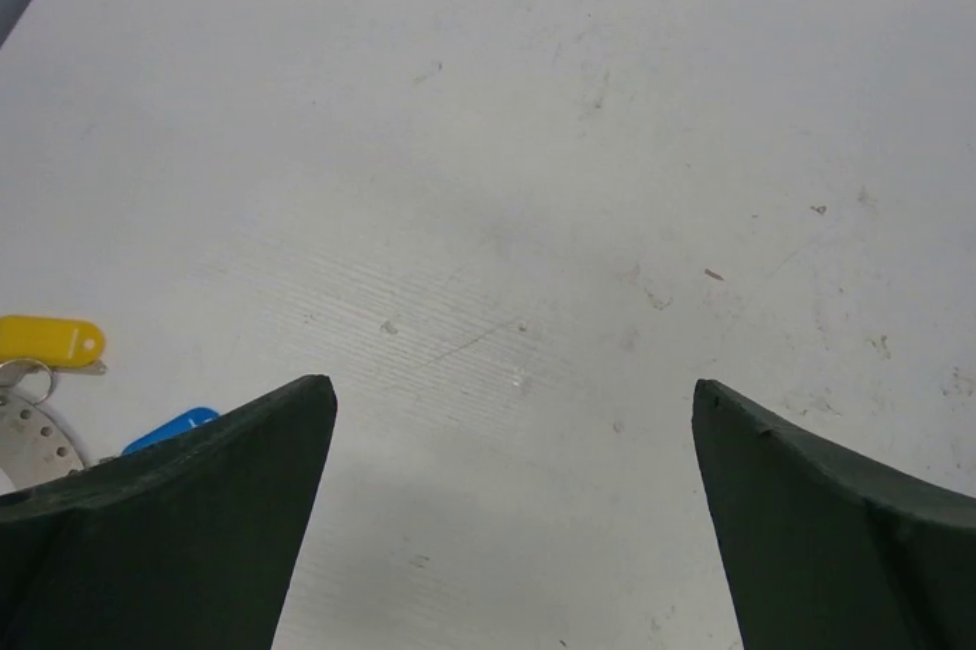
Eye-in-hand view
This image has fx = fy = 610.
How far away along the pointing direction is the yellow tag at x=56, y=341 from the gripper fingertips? I'd say 3.4 in.
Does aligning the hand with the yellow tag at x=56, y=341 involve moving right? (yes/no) No
